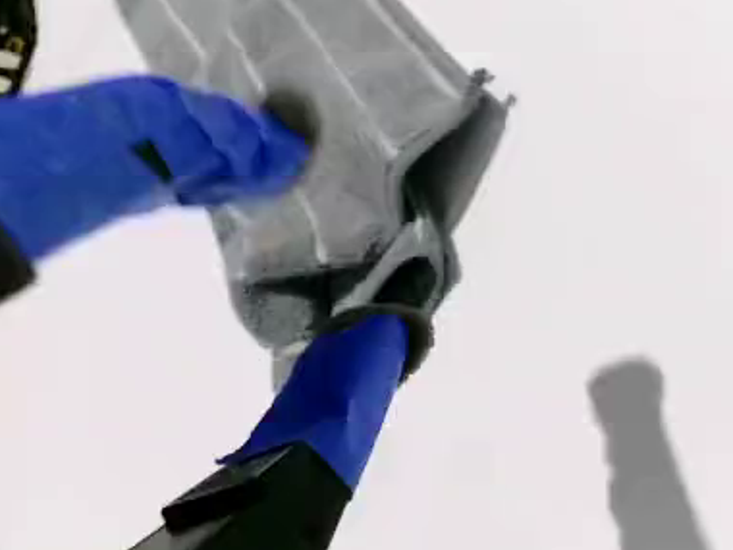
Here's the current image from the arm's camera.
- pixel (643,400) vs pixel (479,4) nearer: Pixel (643,400)
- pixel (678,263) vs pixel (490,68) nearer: Pixel (678,263)
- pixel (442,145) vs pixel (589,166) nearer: Pixel (589,166)
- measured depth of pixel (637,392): 0.189 meters
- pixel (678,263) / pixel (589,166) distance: 0.040 meters
